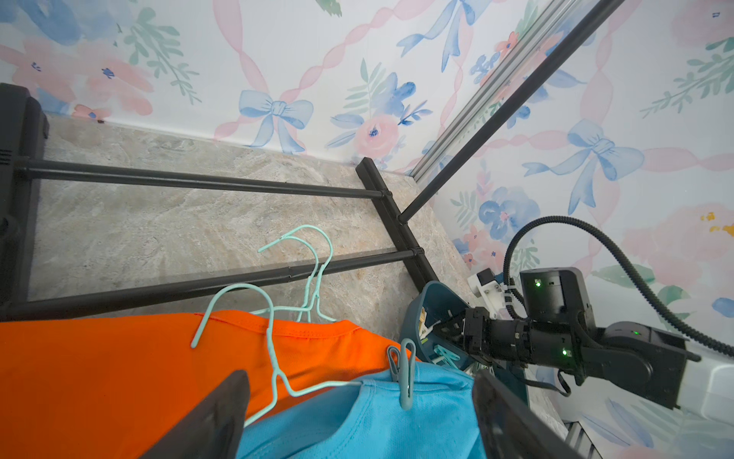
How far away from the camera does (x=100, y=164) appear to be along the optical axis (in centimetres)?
33.6

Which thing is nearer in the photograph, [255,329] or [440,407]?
[255,329]

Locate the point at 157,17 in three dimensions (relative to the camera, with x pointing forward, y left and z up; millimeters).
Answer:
(332, 264, 263)

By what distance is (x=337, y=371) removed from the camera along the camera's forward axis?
249mm

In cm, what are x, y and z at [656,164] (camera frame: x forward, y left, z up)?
(48.5, -55.8, 12.3)

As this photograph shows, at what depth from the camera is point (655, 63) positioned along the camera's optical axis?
18.99 inches

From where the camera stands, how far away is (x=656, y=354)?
25.9cm

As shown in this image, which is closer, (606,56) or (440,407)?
(440,407)

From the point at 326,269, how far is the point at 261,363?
203 millimetres

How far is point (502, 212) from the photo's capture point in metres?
0.698

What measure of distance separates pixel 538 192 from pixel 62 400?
0.795 m

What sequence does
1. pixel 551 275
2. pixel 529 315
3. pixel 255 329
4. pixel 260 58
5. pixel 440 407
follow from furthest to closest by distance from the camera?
pixel 260 58 > pixel 529 315 > pixel 551 275 > pixel 440 407 > pixel 255 329

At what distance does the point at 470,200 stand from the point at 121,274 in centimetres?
77.0

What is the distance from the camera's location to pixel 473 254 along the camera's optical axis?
0.761m

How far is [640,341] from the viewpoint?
27.0 centimetres

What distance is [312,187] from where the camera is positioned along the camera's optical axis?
48.9cm

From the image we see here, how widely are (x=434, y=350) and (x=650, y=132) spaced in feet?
1.862
